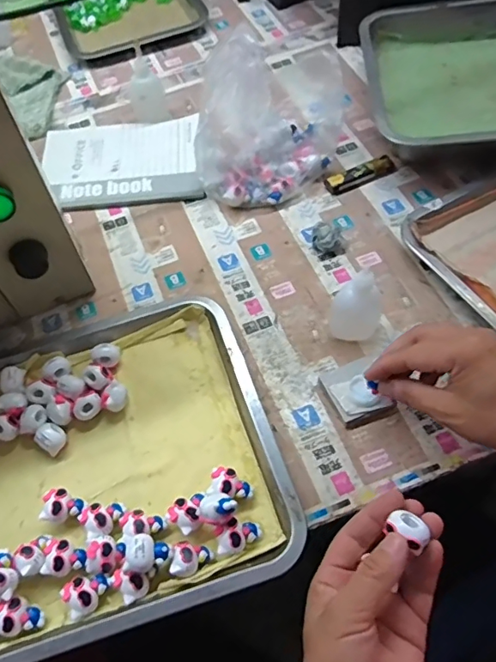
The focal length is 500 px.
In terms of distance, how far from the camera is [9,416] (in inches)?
16.28

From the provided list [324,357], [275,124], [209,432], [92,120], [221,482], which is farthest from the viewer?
[92,120]

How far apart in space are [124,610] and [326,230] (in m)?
0.390

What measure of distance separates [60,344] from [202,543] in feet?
0.744

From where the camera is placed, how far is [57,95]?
2.237ft

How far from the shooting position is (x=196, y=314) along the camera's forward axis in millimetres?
473

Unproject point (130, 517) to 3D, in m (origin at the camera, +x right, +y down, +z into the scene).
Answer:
(-0.089, 0.141, 0.365)

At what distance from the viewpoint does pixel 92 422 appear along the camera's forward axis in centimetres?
42.7

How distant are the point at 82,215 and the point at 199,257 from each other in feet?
0.496

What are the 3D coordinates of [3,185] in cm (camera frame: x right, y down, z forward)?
(-18.7, -11.0, 38.1)

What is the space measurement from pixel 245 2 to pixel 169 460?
702 mm

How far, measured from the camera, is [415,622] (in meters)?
0.305

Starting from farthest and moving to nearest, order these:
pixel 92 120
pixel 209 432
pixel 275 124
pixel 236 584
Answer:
pixel 92 120 → pixel 275 124 → pixel 209 432 → pixel 236 584

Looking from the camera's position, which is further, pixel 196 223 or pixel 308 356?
pixel 196 223

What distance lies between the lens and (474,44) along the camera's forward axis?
0.660 m

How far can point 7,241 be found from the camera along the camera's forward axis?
0.421 metres

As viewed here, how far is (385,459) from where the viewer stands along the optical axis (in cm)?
40.6

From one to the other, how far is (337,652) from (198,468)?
177 mm

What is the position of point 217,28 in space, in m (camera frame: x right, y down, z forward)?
(-0.046, -0.434, 0.753)

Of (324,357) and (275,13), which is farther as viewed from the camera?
(275,13)

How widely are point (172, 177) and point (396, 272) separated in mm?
273

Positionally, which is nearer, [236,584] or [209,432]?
[236,584]

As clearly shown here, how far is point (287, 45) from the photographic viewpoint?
726 millimetres
